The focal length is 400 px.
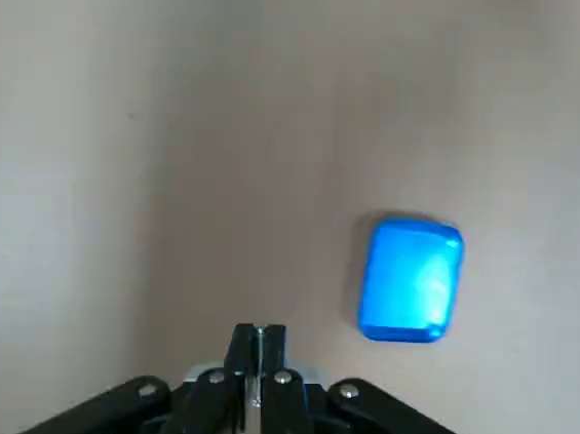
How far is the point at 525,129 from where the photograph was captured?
0.38 meters

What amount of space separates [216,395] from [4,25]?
0.985ft

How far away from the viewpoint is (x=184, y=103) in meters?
0.30

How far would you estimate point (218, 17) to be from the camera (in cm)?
29.9

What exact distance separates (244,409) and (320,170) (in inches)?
9.37

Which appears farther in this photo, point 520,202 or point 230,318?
point 520,202

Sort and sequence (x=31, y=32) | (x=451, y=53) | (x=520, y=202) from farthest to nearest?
1. (x=520, y=202)
2. (x=451, y=53)
3. (x=31, y=32)

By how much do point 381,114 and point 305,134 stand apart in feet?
0.23

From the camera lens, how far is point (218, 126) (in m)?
0.31

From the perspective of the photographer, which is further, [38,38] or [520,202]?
[520,202]

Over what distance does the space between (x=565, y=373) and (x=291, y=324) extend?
0.31 metres

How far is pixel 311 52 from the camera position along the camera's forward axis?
32.0 centimetres

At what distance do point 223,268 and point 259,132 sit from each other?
113mm

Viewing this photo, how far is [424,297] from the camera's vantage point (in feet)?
1.17

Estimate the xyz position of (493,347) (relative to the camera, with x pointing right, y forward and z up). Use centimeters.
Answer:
(20.4, 40.0, -13.1)

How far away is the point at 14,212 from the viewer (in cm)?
28.3

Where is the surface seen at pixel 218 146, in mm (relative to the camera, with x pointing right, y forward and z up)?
(-56, 312, 56)

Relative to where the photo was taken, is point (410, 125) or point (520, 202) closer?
point (410, 125)

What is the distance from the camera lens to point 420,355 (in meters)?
0.38

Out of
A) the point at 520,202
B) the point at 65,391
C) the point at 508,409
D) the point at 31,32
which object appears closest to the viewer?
the point at 31,32

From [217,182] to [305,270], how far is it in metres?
0.10

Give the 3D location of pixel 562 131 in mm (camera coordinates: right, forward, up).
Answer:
(263, 387, 83)

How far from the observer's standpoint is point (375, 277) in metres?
0.35
